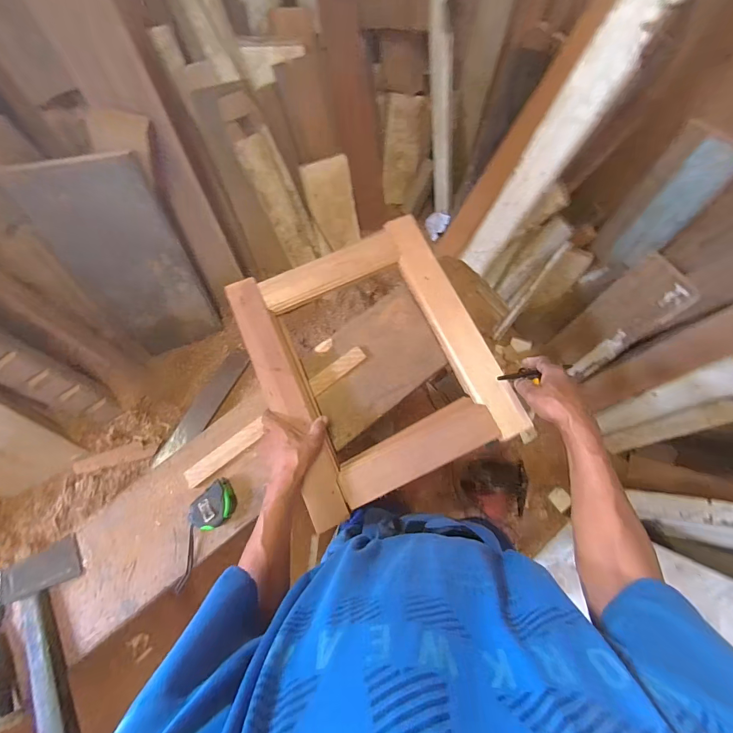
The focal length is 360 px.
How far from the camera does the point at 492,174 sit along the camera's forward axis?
1.152 m

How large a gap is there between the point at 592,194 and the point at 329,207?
84.9cm

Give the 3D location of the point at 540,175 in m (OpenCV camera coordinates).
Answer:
(0.440, -0.481, 0.903)

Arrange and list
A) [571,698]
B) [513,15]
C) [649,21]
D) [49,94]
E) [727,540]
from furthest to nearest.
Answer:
1. [727,540]
2. [513,15]
3. [49,94]
4. [649,21]
5. [571,698]

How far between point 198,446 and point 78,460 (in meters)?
0.654

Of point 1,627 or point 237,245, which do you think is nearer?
point 1,627

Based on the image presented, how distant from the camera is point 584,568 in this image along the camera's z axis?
423 mm

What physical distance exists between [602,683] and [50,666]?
0.808 meters

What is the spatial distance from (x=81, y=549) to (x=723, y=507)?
1.651 meters

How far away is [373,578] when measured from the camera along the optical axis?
34.3cm

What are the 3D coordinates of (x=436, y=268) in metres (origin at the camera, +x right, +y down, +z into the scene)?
(0.140, -0.195, 0.717)

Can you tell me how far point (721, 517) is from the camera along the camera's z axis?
1.085 m

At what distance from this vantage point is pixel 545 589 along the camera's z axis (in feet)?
1.164

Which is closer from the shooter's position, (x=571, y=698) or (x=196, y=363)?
(x=571, y=698)

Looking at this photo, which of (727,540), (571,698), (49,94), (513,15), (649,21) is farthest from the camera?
(727,540)

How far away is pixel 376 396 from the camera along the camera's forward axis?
74.8 cm

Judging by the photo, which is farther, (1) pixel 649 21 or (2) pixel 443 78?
(2) pixel 443 78

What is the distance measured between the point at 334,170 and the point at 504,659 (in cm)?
129.8

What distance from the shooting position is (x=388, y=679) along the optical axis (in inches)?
8.64

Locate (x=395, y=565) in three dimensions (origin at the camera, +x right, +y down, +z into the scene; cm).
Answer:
(3.0, 20.5, 36.7)

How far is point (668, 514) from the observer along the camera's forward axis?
1230 millimetres

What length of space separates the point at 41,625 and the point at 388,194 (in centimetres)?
164.9

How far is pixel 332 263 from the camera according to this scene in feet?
2.443
